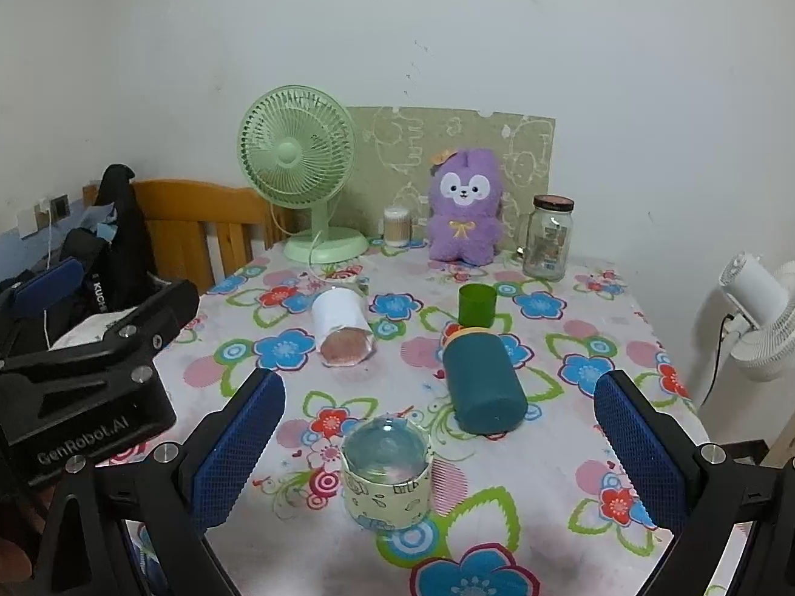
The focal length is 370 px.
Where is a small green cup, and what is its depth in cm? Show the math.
Pixel: (476, 303)
Endpoints: (458, 305), (495, 306)
Size in the image = √((495 − 458)² + (306 − 305)²) = 37 px
Physical size ≈ 5.0 cm
Distance from the camera = focal length × physical size ÷ size in the image = 370 × 5.0 ÷ 37 = 50.0 cm
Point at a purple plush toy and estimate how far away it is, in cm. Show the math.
Pixel: (463, 209)
Endpoints: (465, 263), (466, 149)
Size in the image = √((466 − 465)² + (263 − 149)²) = 114 px
Physical size ≈ 22.7 cm
Distance from the camera = focal length × physical size ÷ size in the image = 370 × 22.7 ÷ 114 = 73.7 cm
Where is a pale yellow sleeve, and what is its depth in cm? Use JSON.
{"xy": [385, 477], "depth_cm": 20.4}
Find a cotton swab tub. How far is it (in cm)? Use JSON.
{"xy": [397, 223], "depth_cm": 76.7}
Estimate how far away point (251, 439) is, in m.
0.08
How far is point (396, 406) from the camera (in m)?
0.36
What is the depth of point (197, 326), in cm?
45.5
